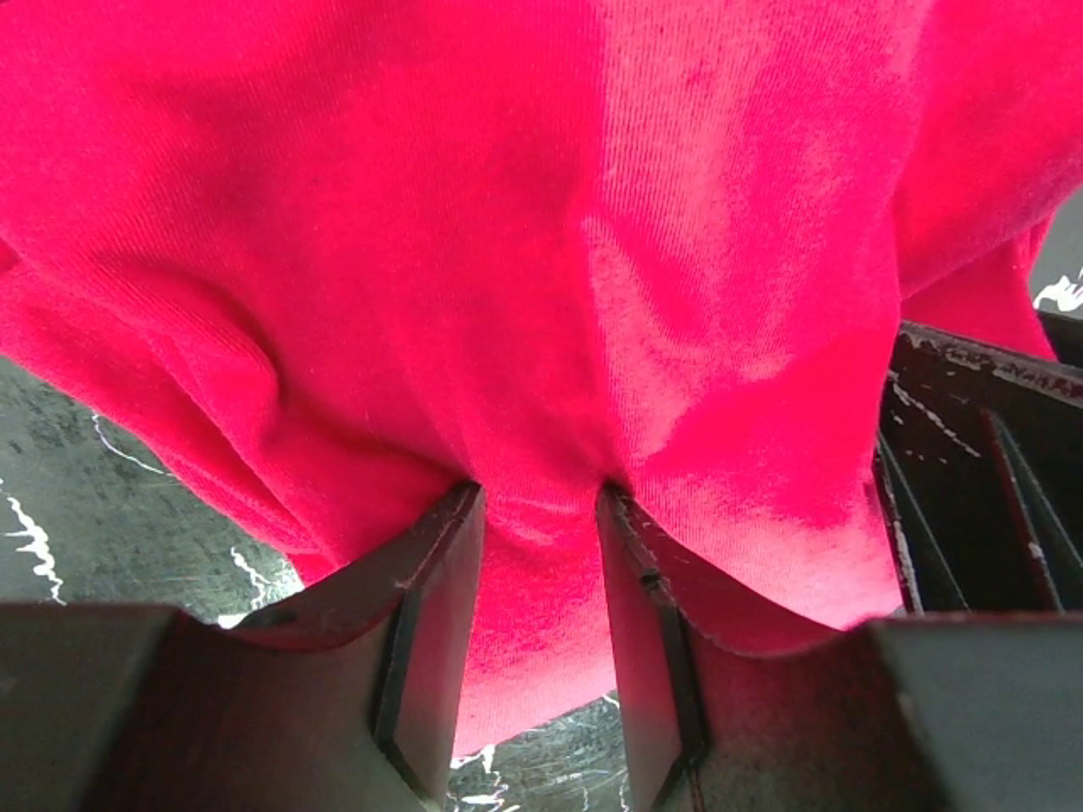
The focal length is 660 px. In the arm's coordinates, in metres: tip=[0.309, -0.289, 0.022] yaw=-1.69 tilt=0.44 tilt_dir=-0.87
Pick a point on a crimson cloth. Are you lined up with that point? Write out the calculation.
Crimson cloth: at (366, 252)
Where the gripper would land: (535, 497)
Offset right in the picture ≈ -0.029 m
Offset up in the picture ≈ 0.059 m
Picture right, in the arm's axes = (cos(yaw), sin(yaw)) = (cos(-1.69), sin(-1.69)) = (-0.119, -0.993)
Picture up, in the arm's axes = (-sin(yaw), cos(yaw)) = (0.993, -0.119)
Move = offset right × picture right + offset up × picture up = -0.029 × (-0.119, -0.993) + 0.059 × (0.993, -0.119) = (0.062, 0.022) m
Target = tip + move = (0.309, -0.289) + (0.062, 0.022) = (0.371, -0.267) m
Length of the move = √(0.062² + 0.022²) = 0.066 m
Lined up (within 0.02 m)? 0.066 ≥ 0.02, so no
